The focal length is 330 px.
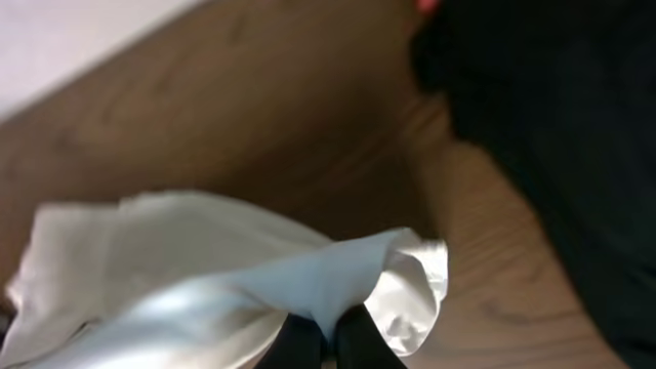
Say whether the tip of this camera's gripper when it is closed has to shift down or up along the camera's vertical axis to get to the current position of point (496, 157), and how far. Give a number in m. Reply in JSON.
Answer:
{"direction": "up", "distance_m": 0.063}

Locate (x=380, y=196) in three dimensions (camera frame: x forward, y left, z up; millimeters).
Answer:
(392, -66, -16)

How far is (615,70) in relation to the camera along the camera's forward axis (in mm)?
335

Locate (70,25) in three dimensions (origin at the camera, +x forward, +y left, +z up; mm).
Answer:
(466, 361, 224)

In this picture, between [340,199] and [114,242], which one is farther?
[114,242]

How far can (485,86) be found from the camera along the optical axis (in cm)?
36.5

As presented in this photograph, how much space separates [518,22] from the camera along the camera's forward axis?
14.14 inches

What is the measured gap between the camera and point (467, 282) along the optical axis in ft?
1.165

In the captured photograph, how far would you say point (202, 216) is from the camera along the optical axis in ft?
1.457

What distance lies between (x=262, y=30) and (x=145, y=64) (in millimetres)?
201

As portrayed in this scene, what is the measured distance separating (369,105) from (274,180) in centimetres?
15.4

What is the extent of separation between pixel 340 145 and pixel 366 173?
0.049 meters

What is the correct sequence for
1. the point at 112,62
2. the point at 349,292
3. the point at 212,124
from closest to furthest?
the point at 349,292 < the point at 212,124 < the point at 112,62

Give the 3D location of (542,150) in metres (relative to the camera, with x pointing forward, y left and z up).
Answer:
(0.342, -0.226, 0.034)

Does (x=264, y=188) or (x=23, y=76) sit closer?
(x=264, y=188)

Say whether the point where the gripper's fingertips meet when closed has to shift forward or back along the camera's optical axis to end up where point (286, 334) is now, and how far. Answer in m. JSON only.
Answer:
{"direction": "back", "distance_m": 0.031}

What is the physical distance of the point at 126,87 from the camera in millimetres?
519

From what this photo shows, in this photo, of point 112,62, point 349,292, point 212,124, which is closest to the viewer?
point 349,292

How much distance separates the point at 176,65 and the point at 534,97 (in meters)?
0.480

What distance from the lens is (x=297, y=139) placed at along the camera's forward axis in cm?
43.0

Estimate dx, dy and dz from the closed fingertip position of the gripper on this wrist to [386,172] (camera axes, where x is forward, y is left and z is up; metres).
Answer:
(0.300, -0.074, 0.047)

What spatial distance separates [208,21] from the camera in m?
0.499

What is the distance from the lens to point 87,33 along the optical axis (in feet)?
1.599

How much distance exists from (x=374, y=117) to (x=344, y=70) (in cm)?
7.7

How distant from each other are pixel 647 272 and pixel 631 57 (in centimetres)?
21.1

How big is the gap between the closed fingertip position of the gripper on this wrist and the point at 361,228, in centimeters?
30.1
